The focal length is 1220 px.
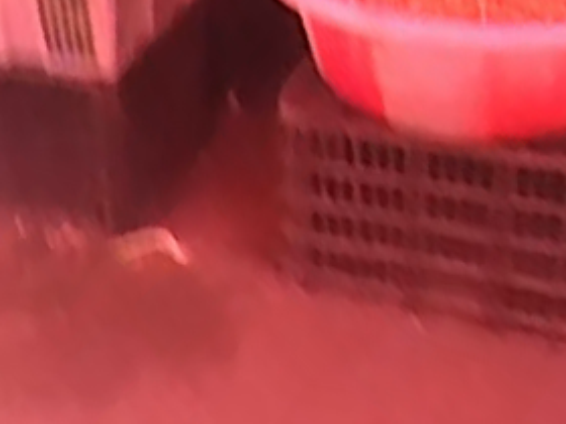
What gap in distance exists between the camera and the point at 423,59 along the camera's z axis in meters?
1.291

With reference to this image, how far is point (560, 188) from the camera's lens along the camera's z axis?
136.7cm

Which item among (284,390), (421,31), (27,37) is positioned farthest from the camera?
(27,37)

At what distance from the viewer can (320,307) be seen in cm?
149.9

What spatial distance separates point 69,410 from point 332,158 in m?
0.424

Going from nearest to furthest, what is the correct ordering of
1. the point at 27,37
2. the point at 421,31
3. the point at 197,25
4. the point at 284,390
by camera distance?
the point at 421,31
the point at 284,390
the point at 27,37
the point at 197,25

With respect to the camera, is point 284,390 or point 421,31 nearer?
point 421,31

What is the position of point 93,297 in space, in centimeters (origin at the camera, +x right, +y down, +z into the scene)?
(-24.0, 10.9, 154.2)

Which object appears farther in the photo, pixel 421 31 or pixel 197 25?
pixel 197 25

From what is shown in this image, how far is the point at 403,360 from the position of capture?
1434 millimetres

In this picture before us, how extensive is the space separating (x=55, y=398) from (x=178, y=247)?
0.292m

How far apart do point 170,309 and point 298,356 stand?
0.187 meters

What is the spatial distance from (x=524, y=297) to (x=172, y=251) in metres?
0.463

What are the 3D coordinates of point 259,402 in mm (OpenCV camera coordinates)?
(-27, 219, 1397)

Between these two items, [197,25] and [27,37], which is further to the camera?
[197,25]

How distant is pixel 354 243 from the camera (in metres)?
1.478

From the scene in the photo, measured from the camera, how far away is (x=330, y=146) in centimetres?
143.6

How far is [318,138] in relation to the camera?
4.722ft

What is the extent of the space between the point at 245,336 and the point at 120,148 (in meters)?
0.319

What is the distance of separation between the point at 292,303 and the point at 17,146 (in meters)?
0.459

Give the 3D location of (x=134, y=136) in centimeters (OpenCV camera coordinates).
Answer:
(-20.7, -10.6, 169.2)

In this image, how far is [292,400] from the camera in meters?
1.392

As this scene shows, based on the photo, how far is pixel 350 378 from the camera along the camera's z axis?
1.412 meters
